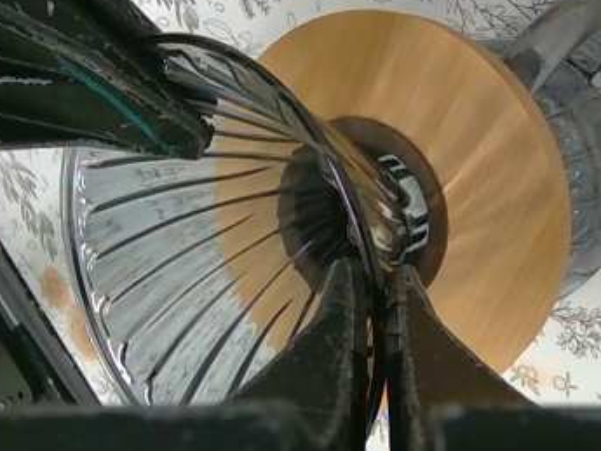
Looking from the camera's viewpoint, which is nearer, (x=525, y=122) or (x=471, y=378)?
(x=471, y=378)

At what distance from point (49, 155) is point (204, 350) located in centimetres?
31.2

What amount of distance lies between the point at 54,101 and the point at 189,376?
0.269 ft

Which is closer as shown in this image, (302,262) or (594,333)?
(302,262)

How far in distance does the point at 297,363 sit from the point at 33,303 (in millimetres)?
466

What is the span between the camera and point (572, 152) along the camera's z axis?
24.4cm

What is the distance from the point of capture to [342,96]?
196 mm

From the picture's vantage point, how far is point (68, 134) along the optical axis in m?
0.170

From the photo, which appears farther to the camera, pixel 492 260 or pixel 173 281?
pixel 173 281

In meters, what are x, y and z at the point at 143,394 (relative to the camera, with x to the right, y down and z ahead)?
(-0.042, 0.045, 0.192)

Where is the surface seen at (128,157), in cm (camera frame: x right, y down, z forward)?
(-4.5, -1.8, 18.7)

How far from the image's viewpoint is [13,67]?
0.149 m

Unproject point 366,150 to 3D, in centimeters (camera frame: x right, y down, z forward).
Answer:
(1.9, -2.1, 19.4)

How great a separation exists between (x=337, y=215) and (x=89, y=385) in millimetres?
340

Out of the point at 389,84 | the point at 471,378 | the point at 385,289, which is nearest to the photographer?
the point at 471,378

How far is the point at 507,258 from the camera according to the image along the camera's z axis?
0.574 feet

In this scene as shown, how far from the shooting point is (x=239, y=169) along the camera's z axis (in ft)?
0.648

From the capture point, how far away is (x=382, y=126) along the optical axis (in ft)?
0.622

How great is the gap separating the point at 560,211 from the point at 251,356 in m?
0.095

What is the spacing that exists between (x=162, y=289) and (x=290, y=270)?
0.037 meters

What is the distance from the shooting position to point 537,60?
18.6 cm

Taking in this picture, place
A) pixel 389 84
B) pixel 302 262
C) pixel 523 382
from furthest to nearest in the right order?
1. pixel 523 382
2. pixel 302 262
3. pixel 389 84

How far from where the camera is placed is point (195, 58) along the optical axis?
154 mm
